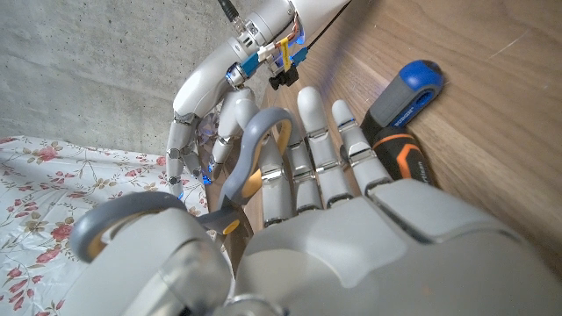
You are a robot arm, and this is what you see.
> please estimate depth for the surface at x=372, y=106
18.4 centimeters.
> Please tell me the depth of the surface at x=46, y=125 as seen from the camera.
87.2 centimeters.
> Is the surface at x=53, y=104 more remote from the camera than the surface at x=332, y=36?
Yes.
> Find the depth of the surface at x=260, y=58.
21.8 centimeters.
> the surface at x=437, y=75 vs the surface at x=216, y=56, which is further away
The surface at x=216, y=56.
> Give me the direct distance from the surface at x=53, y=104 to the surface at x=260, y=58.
111.0 centimeters.
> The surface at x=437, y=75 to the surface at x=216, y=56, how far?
21.9 centimeters.
